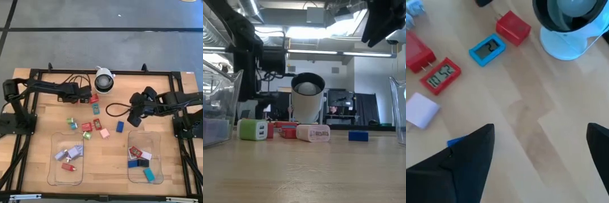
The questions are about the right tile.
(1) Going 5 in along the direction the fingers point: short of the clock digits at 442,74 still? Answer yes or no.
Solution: Yes
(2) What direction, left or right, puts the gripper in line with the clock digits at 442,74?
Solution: left
